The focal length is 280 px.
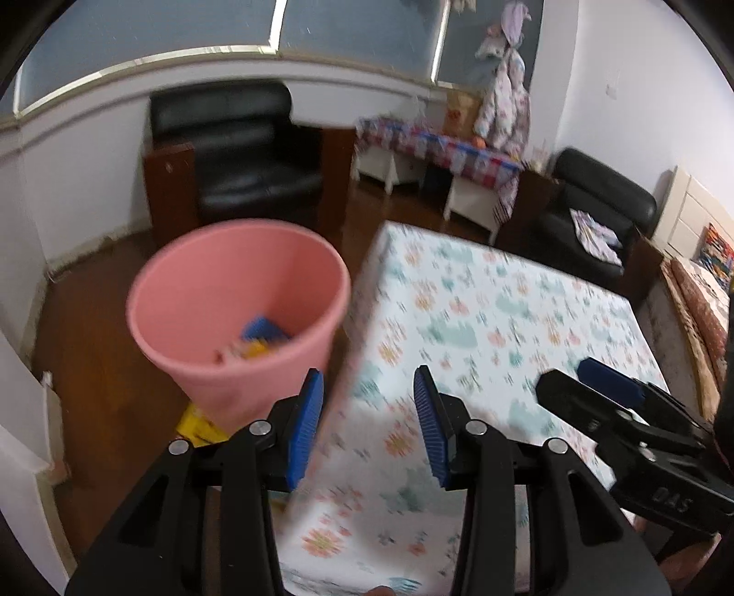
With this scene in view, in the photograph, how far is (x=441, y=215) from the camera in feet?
5.99

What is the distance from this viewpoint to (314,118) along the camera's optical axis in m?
1.62

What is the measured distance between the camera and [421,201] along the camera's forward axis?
6.484 ft

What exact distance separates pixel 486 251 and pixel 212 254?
40.1cm

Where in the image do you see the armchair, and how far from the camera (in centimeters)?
[243, 151], 117.0 centimeters

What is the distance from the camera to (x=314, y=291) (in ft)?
1.10

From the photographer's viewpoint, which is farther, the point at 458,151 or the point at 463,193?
the point at 463,193

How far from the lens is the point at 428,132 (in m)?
1.55

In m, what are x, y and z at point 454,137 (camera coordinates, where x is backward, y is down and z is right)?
(-1.593, -1.098, 0.572)

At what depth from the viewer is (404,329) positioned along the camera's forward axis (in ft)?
0.93

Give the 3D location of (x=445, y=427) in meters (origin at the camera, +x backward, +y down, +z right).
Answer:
(-0.082, 0.040, 0.024)

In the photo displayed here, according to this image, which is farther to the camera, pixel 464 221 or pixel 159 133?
pixel 464 221

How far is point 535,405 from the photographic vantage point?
0.23 meters

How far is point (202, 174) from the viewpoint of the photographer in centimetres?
97.9

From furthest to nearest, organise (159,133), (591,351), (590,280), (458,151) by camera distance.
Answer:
(458,151)
(590,280)
(159,133)
(591,351)

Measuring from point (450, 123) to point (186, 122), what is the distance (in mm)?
1682

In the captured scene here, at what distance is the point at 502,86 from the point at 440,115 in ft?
3.15

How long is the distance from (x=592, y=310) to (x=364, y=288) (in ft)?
1.28

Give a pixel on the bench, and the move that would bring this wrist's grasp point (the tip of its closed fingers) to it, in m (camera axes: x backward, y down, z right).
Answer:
(505,321), offset (-0.189, -0.011, 0.168)

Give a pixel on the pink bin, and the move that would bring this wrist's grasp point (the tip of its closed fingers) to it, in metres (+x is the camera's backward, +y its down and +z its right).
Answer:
(239, 317), offset (-0.263, -0.013, -0.194)

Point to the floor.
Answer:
[101,294]
